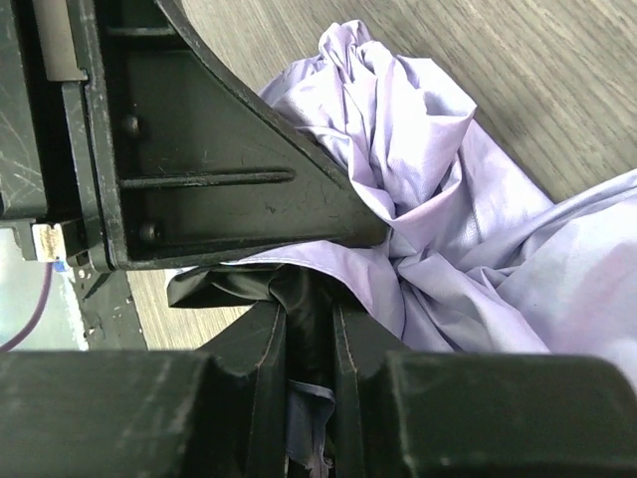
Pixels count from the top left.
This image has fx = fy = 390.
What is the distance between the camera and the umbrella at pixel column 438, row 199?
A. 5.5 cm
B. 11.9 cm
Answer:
B.
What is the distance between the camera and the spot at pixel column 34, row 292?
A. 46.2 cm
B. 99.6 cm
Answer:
A.
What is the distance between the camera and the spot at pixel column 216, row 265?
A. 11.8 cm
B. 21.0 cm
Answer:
A.
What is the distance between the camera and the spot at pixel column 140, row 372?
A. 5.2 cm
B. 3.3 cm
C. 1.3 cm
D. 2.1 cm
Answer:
B.
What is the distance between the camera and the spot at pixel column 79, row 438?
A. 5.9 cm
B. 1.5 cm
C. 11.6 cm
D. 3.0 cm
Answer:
D.
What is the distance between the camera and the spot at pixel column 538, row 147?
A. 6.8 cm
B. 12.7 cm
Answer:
B.
